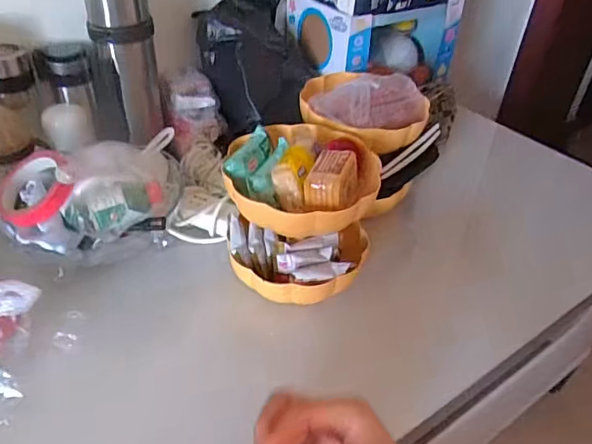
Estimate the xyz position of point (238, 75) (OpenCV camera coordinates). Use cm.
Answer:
(-9.5, -24.3, 82.7)

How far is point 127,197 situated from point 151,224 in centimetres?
4.2

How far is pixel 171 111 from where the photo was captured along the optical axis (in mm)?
847

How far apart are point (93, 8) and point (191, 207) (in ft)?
1.04

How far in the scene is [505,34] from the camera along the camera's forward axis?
1.42 metres

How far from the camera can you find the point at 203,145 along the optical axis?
0.83 metres

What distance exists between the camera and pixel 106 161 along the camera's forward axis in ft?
1.93

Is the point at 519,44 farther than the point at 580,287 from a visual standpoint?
Yes

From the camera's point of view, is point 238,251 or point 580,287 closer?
point 238,251

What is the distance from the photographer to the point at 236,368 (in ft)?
2.21

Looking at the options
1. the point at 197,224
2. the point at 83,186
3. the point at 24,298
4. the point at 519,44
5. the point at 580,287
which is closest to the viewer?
the point at 24,298

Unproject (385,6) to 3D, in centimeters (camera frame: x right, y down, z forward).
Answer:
(14.8, -35.8, 84.1)

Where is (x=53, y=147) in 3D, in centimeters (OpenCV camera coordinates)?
(-36.0, -11.0, 73.2)

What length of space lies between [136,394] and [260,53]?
0.55m

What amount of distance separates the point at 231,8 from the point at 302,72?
7.70 inches

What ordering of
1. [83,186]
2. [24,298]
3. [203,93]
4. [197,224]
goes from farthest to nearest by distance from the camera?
[203,93], [197,224], [83,186], [24,298]

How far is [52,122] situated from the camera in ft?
2.38

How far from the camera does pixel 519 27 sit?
4.564 ft

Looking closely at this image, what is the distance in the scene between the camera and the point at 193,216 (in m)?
0.72

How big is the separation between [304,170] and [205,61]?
0.40 m

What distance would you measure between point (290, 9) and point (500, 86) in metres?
0.82

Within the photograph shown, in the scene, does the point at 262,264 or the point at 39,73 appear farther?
the point at 39,73

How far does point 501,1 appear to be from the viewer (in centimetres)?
137.2
